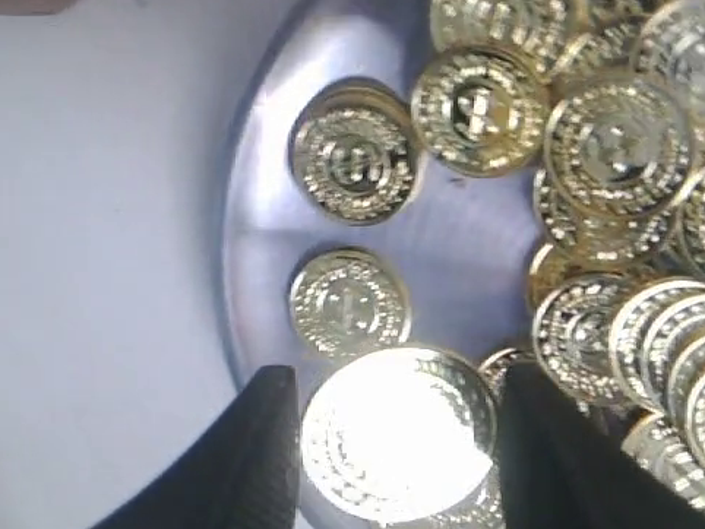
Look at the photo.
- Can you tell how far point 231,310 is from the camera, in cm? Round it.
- 21 cm
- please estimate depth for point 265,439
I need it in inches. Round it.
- 4 in
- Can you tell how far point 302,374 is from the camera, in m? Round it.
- 0.21 m
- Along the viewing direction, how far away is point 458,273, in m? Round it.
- 0.19 m
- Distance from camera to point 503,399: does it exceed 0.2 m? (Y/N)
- N
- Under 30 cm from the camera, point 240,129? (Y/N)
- Y
